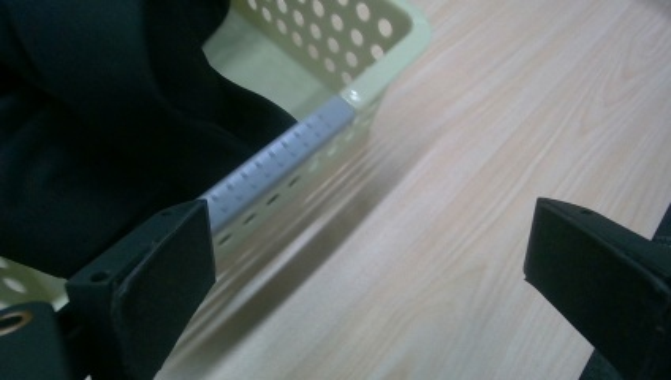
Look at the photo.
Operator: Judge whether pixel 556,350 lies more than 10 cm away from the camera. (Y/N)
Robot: Y.
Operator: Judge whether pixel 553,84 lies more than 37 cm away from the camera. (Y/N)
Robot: N.
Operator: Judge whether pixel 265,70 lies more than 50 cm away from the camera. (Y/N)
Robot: N.
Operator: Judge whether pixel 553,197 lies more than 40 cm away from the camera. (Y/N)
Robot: N.
